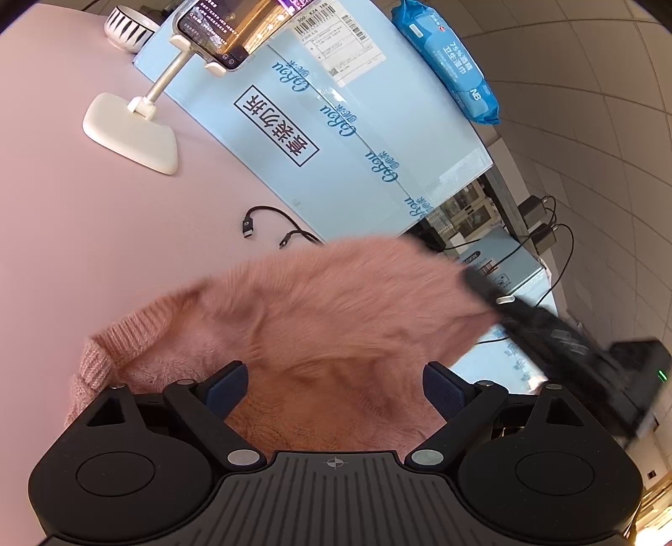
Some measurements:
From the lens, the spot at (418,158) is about 392 mm away.
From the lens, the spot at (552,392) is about 81 mm away.
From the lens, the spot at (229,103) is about 333 mm away.
